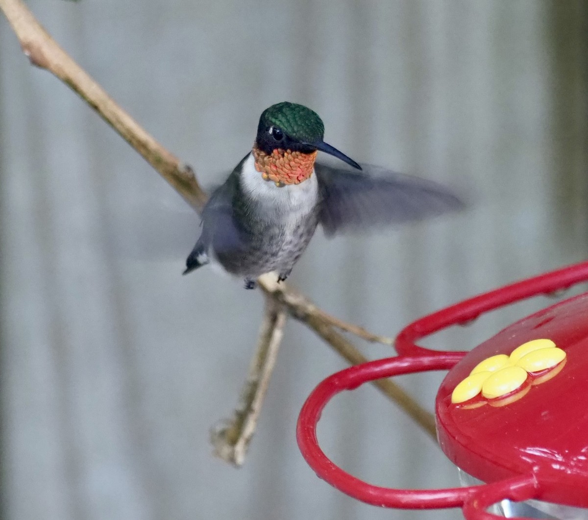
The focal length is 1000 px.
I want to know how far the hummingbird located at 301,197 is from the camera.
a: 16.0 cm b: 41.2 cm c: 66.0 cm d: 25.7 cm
d: 25.7 cm
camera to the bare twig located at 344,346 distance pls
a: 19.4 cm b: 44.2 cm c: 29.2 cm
c: 29.2 cm
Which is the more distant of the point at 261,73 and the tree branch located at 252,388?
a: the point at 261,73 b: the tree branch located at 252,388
a: the point at 261,73
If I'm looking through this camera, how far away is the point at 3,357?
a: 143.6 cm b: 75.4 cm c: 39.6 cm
c: 39.6 cm
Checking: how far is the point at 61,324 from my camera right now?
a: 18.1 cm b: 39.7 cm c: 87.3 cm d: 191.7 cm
b: 39.7 cm
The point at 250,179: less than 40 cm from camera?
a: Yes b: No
a: Yes
